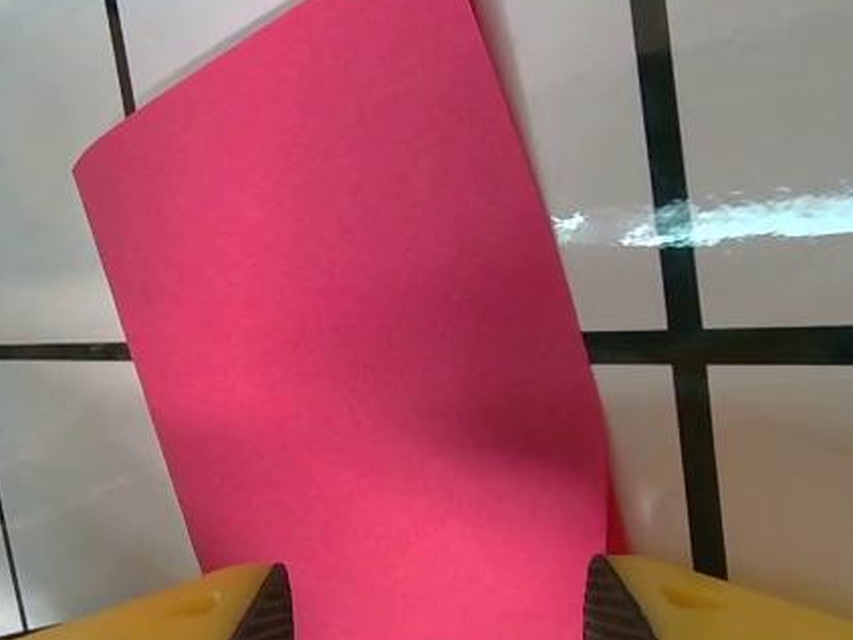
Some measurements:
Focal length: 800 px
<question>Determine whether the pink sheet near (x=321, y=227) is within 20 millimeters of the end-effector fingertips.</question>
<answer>Nope.</answer>
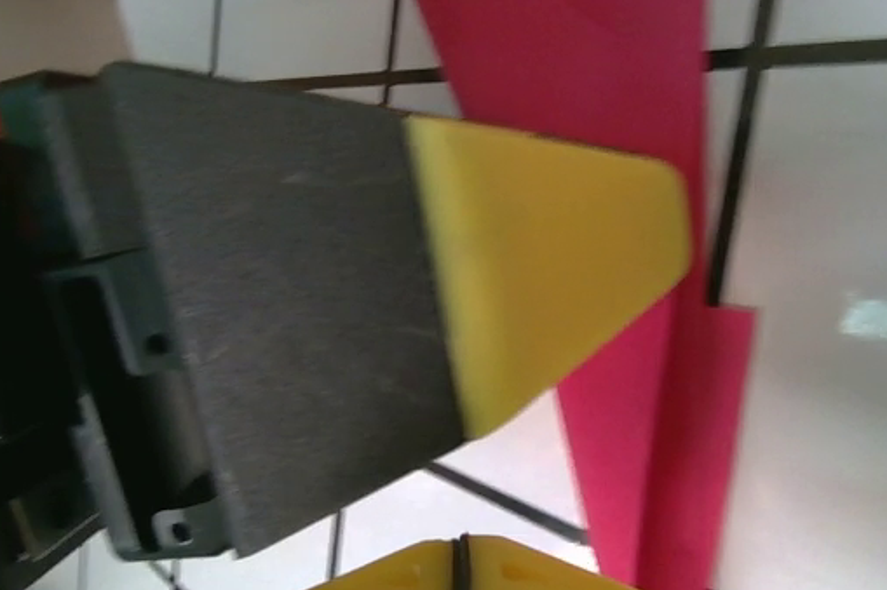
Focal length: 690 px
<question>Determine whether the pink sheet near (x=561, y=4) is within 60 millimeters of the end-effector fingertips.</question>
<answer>Nope.</answer>
